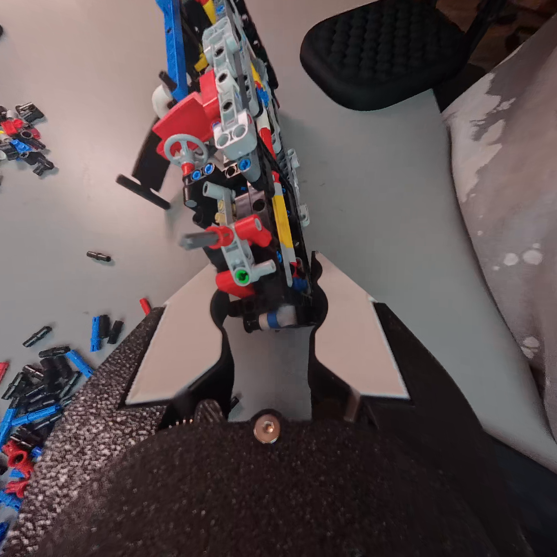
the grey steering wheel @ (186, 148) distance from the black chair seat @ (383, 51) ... 26.2cm.
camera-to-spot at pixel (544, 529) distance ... 12.6cm.
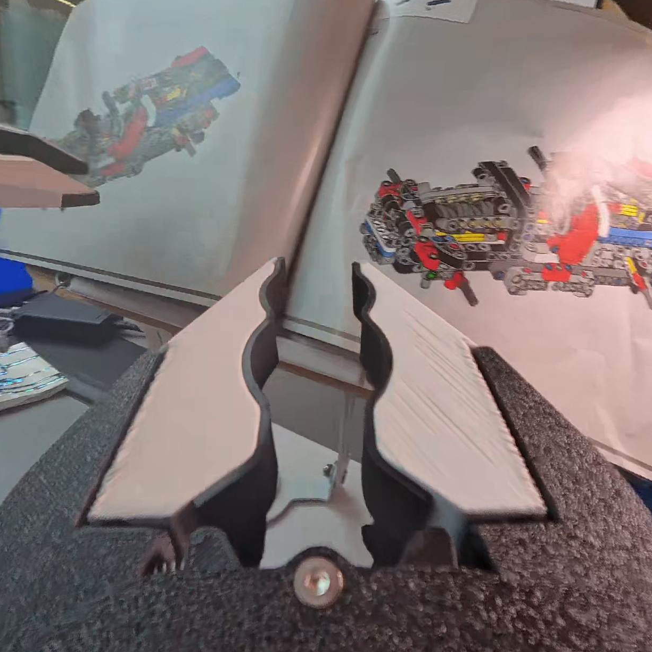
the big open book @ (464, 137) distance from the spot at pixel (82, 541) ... 20.2cm.
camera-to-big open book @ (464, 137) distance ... 19.4cm.
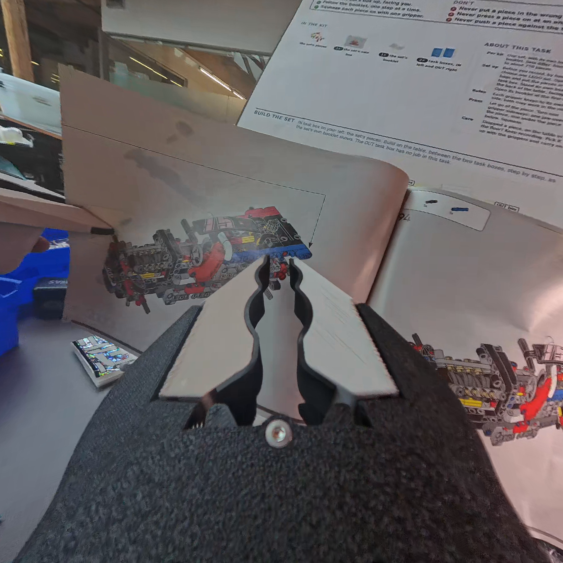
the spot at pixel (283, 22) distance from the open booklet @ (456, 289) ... 444.1cm.
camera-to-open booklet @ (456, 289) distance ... 15.9cm.
